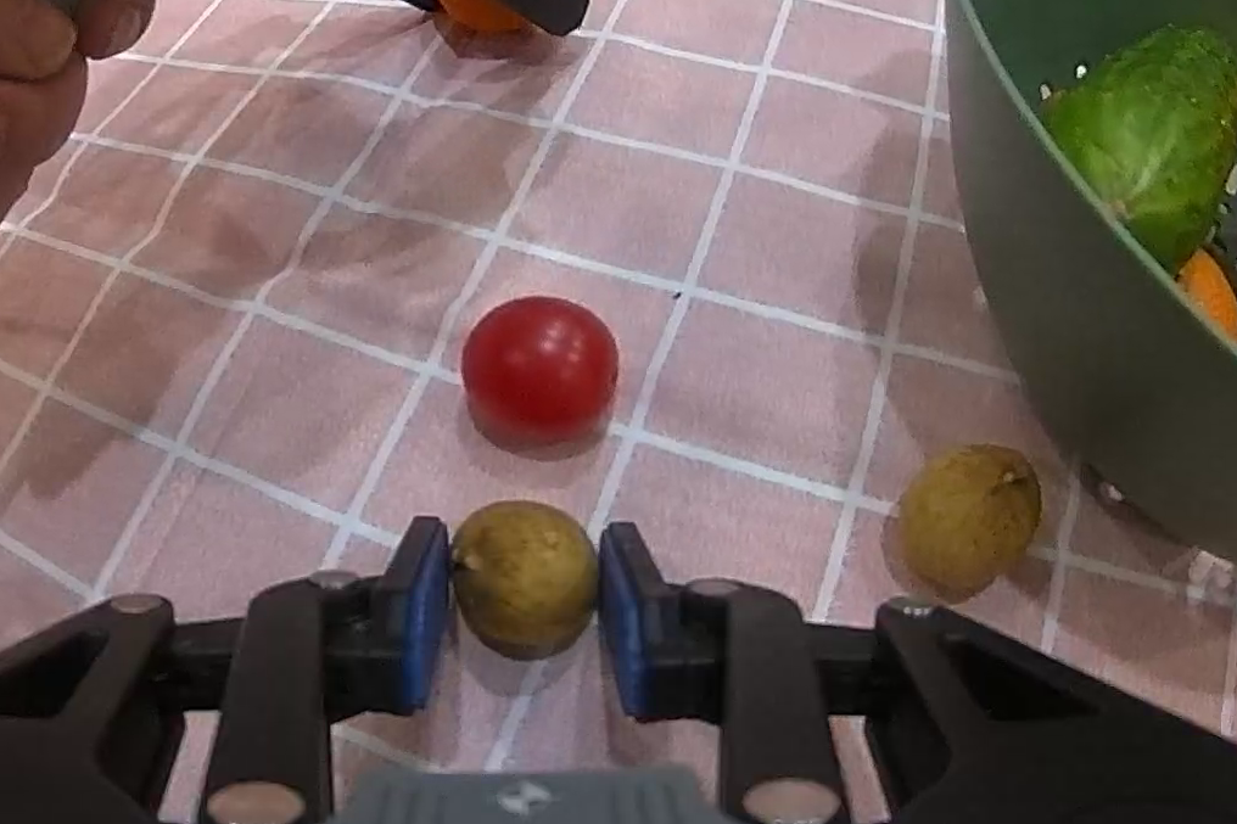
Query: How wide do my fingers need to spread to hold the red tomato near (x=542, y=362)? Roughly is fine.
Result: 0.03 m
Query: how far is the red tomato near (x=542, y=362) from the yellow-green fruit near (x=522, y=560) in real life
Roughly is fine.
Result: 0.05 m
